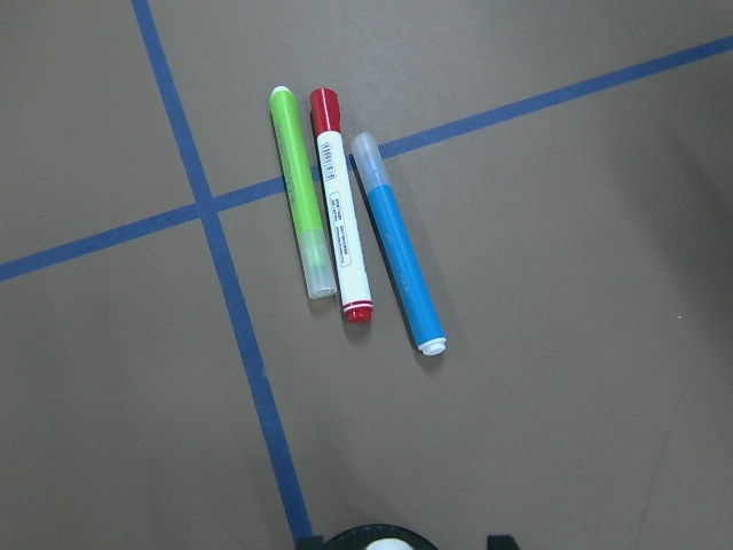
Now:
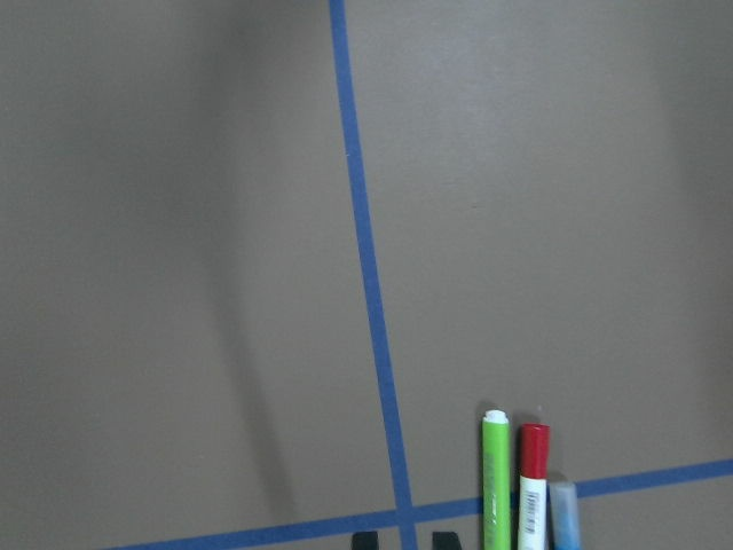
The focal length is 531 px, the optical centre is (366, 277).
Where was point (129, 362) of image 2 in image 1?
out of view
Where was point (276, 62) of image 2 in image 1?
out of view
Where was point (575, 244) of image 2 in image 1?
out of view
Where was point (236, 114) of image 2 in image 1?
out of view
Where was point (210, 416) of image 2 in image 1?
out of view
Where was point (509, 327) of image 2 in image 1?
[284, 29]
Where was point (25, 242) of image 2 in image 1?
out of view
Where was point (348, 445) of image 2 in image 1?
[136, 155]
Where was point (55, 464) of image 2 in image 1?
out of view
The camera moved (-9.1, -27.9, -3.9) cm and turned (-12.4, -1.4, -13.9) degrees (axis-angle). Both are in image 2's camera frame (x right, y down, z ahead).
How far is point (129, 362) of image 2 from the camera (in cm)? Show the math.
In image 1: out of view, so can't triangulate
Depth by eye ≈ 33.7 cm
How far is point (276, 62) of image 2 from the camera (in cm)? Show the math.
In image 1: out of view, so can't triangulate
Depth by eye ≈ 36.1 cm
